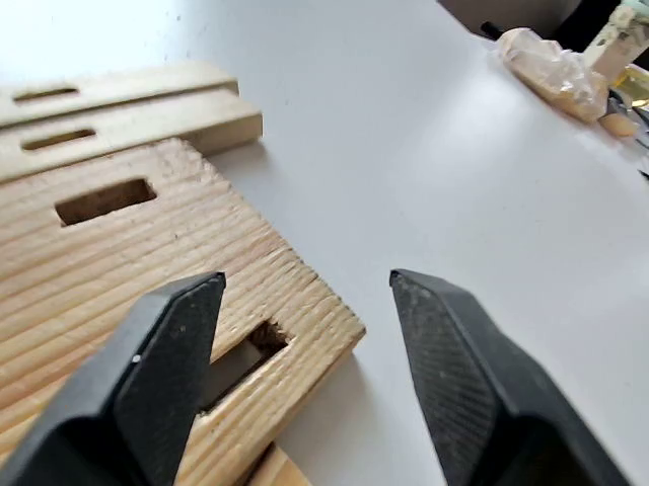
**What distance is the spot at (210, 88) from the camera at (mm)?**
Approximately 195 mm.

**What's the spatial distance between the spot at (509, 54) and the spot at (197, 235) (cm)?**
Approximately 56.4 cm.

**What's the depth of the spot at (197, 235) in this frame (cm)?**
Approximately 12.7 cm.

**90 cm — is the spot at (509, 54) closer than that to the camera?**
Yes.

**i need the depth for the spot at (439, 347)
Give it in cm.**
Approximately 6.9 cm.

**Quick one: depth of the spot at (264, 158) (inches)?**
Approximately 7.6 in.

